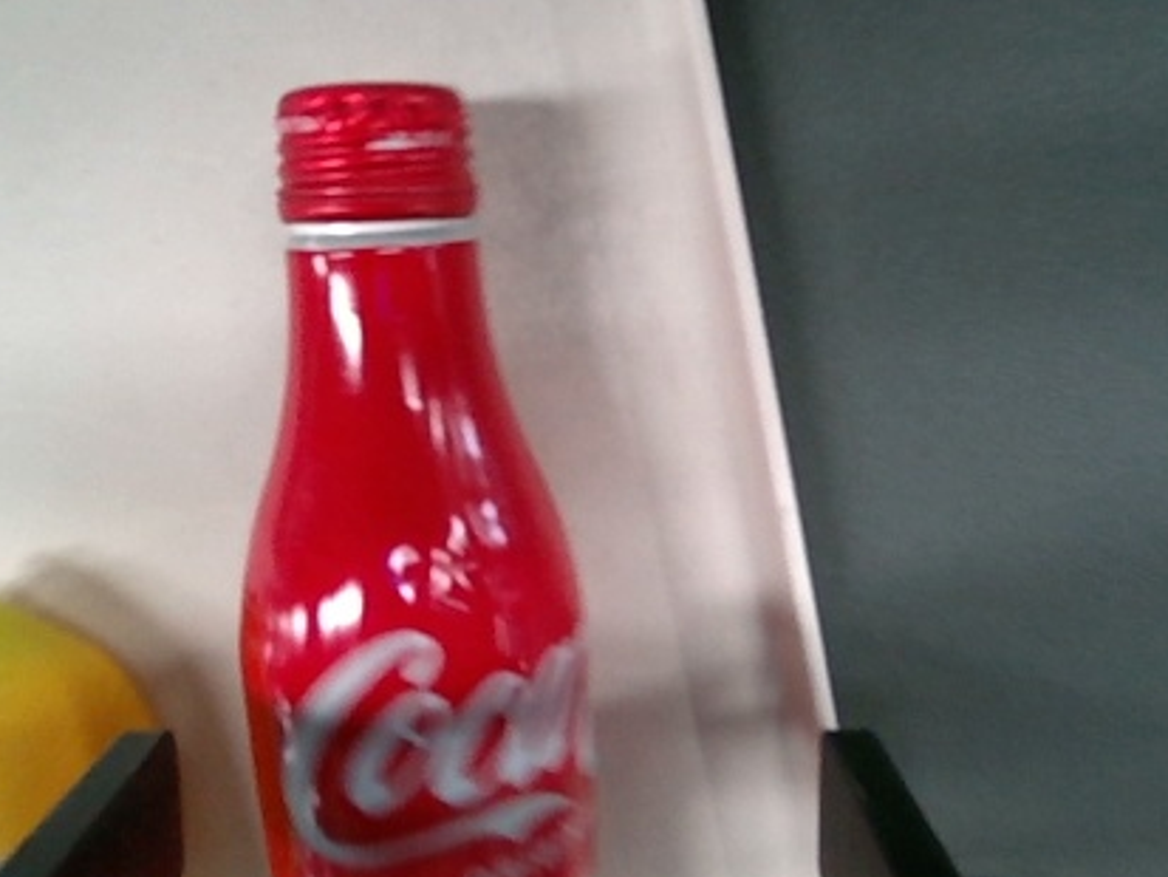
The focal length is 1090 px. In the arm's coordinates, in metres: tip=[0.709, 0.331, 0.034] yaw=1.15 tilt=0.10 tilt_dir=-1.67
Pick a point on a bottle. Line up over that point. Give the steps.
Bottle: at (417, 635)
Spot straight below the gripper: (487, 752)
Gap right in the image ~ -0.006 m
Gap up in the image ~ 0.023 m
Image right, in the arm's axes = (cos(yaw), sin(yaw)) = (cos(1.15), sin(1.15)) = (0.408, 0.913)
Image up, in the arm's axes = (-sin(yaw), cos(yaw)) = (-0.913, 0.408)
Move = gap right * image right + gap up * image up = -0.006 * (0.408, 0.913) + 0.023 * (-0.913, 0.408) = (-0.023, 0.004) m
Target = tip + move = (0.709, 0.331) + (-0.023, 0.004) = (0.686, 0.335) m
Distance to move = sqrt((-0.023)**2 + 0.004**2) = 0.023 m
Lined up before moving (within 0.02 m)? 0.023 >= 0.02, so no
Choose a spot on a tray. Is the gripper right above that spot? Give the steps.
Tray: at (66, 123)
Spot straight below the gripper: (487, 752)
Gap right in the image ~ -0.077 m
Gap up in the image ~ 0.093 m
Image right, in the arm's axes = (cos(yaw), sin(yaw)) = (cos(1.15), sin(1.15)) = (0.408, 0.913)
Image up, in the arm's axes = (-sin(yaw), cos(yaw)) = (-0.913, 0.408)
Move = gap right * image right + gap up * image up = -0.077 * (0.408, 0.913) + 0.093 * (-0.913, 0.408) = (-0.116, -0.032) m
Target = tip + move = (0.709, 0.331) + (-0.116, -0.032) = (0.593, 0.299) m
Distance to move = sqrt((-0.116)**2 + (-0.032)**2) = 0.120 m
Lined up (within 0.02 m)? 0.120 >= 0.02, so no
